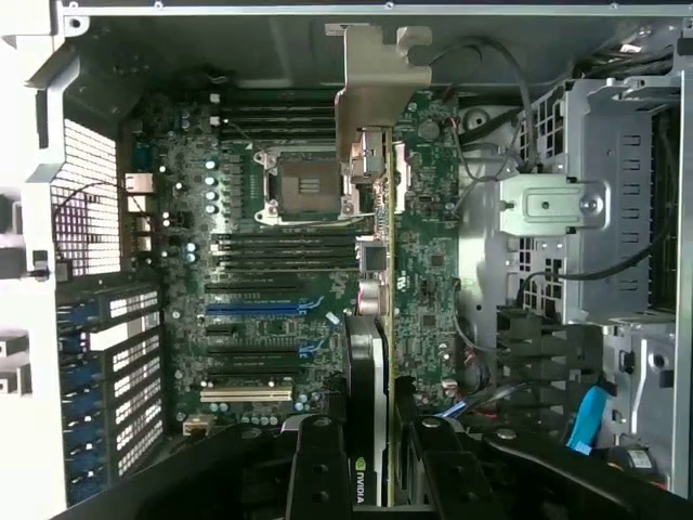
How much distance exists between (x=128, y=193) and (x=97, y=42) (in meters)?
0.132

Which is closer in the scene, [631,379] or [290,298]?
[631,379]

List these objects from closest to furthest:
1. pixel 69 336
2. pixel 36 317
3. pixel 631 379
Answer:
pixel 36 317, pixel 69 336, pixel 631 379

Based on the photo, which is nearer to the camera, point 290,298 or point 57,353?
point 57,353

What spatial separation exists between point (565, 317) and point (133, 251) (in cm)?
37.7

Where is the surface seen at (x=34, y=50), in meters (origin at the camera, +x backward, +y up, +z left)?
(-0.253, 0.129, 0.186)

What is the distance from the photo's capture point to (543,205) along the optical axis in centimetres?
33.1

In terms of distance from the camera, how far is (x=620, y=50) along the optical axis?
1.046ft

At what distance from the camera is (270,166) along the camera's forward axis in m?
0.398

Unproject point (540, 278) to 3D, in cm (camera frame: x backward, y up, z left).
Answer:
(-37.7, -1.2, -17.3)

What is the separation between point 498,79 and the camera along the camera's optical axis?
382 millimetres

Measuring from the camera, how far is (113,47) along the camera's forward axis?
0.292 meters

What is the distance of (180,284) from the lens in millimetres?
407

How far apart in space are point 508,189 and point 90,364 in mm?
334

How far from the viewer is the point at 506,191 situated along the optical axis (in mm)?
331

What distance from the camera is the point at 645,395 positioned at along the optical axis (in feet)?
1.036

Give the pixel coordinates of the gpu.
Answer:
(371, 324)

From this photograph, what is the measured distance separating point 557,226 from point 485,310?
0.412 feet
